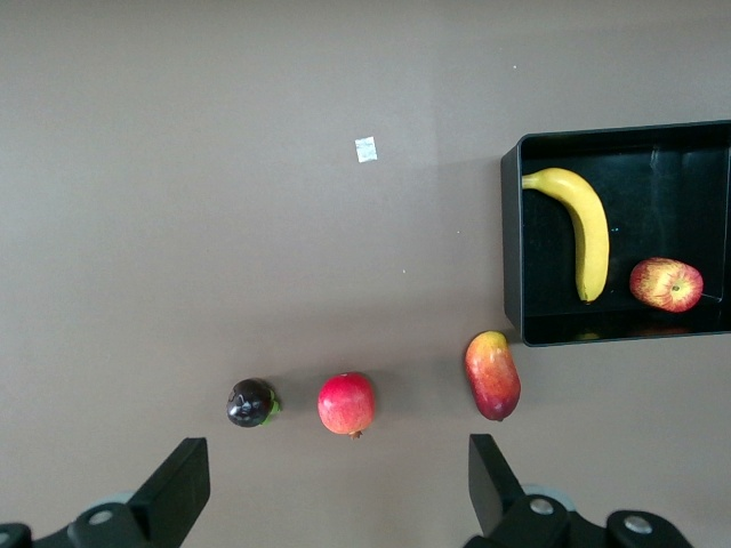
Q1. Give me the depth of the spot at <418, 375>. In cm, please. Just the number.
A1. 62.2

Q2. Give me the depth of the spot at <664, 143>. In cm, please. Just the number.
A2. 56.0

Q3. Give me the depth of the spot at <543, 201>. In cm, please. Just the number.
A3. 58.7

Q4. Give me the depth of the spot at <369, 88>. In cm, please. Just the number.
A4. 56.6

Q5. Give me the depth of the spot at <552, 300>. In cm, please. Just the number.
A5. 60.6

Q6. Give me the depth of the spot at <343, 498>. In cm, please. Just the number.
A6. 65.3

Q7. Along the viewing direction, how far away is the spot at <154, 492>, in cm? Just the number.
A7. 11.5

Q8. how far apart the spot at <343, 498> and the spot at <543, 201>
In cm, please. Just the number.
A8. 51.0

